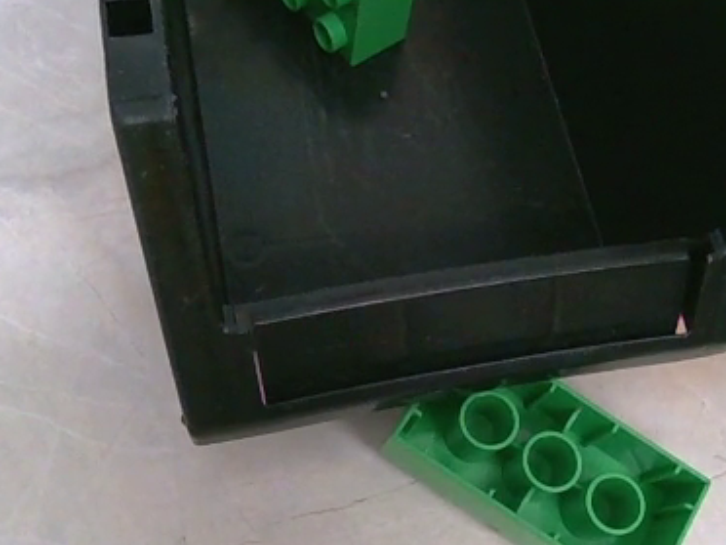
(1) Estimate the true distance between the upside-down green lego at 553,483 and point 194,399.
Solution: My estimate is 0.080m.
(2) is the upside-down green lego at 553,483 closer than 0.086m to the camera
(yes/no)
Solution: no
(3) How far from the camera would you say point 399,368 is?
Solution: The depth is 0.152m.
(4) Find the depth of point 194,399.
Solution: Approximately 0.141m.
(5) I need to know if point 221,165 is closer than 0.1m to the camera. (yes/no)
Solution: no
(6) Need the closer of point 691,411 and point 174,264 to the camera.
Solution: The nearer one is point 174,264.
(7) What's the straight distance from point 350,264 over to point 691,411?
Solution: Roughly 0.094m in a straight line.
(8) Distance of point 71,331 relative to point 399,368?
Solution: About 0.082m apart.
